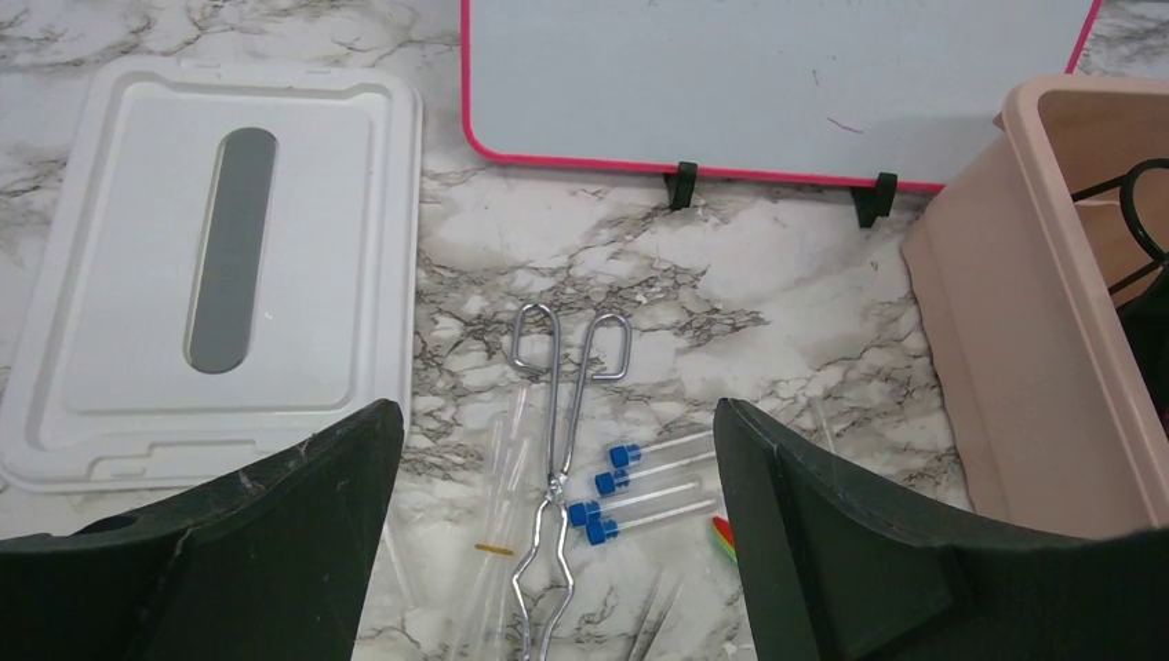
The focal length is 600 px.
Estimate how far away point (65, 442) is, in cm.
31.9
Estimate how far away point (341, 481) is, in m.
0.109
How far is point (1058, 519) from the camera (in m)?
0.317
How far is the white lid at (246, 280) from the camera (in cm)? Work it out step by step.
Real size ≈ 21.1 cm
Opposite edges: (41, 272), (412, 287)
Apparent size = √((412 − 41)² + (287 − 272)²) = 371 px
Distance = focal length × real size ÷ apparent size = 600 × 21.1 ÷ 371 = 34.1 cm
